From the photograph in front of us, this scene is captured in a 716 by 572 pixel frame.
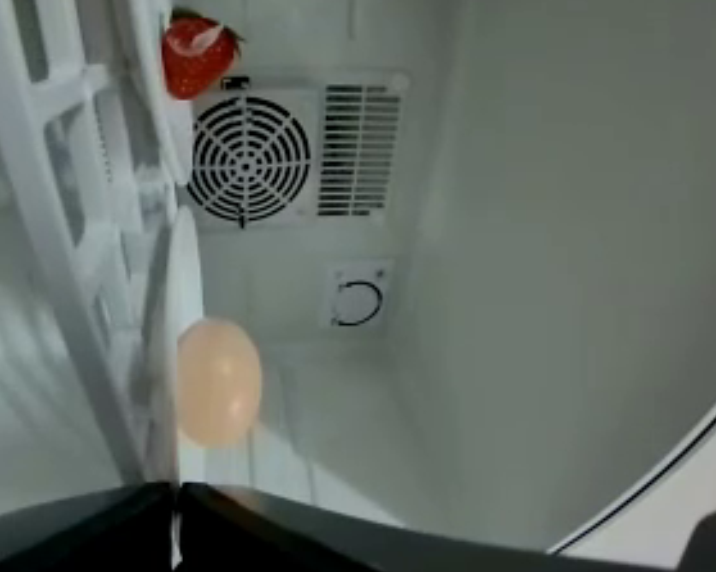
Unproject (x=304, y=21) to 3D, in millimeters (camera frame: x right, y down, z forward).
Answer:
(-18, -144, 194)

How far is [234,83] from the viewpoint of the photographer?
0.196 meters

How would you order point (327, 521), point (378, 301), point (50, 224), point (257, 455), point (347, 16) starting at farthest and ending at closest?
1. point (378, 301)
2. point (257, 455)
3. point (347, 16)
4. point (327, 521)
5. point (50, 224)

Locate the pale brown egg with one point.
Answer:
(221, 380)

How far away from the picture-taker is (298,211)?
0.844ft

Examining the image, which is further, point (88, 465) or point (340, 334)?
point (340, 334)

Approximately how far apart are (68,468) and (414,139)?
32.3 cm

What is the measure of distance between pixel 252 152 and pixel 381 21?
0.105 meters

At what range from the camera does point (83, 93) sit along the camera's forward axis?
2.55 inches

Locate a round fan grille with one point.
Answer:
(250,157)

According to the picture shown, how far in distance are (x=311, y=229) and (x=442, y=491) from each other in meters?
0.197

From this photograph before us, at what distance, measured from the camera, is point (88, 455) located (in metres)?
0.211

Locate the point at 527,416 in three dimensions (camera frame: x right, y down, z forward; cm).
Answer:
(9.1, 6.5, 21.0)

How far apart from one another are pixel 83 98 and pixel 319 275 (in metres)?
0.235

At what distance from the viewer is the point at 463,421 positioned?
0.259m

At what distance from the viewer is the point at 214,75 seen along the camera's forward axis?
14.6cm

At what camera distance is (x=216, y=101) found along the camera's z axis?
195 mm

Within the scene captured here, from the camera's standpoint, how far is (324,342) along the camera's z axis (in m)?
0.334

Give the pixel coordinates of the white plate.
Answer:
(137,11)

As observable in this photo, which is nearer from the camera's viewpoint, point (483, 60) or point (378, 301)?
point (483, 60)
